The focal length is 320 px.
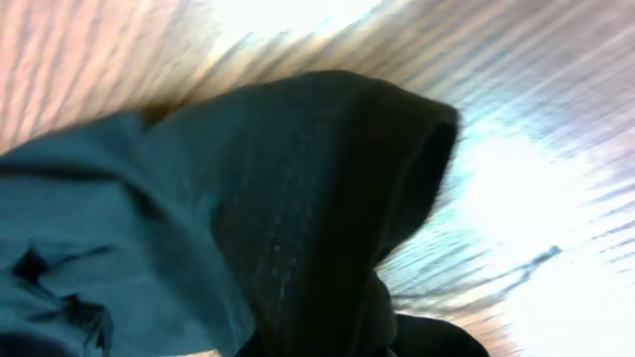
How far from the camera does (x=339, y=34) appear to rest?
0.13 meters

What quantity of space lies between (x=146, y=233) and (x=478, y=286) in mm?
214

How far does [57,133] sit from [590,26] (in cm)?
26.8

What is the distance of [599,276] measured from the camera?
0.574 feet

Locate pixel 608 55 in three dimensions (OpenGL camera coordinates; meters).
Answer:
(0.111, 0.046, -0.121)

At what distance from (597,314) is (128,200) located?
29.2 centimetres

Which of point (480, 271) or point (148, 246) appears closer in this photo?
point (480, 271)

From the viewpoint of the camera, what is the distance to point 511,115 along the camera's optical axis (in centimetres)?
13.9

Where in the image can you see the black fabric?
(327, 198)

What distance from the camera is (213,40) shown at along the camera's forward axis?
146 millimetres

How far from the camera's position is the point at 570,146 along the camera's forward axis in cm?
14.1

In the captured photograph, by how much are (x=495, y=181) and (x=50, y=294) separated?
0.34 metres

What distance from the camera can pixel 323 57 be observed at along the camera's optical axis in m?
0.14

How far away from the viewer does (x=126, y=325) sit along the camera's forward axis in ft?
0.88

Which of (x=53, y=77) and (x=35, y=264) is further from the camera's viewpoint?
(x=35, y=264)

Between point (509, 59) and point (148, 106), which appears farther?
point (148, 106)

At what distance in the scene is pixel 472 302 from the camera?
0.670 ft

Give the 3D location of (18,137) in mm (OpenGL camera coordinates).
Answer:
(-187, 25, -201)
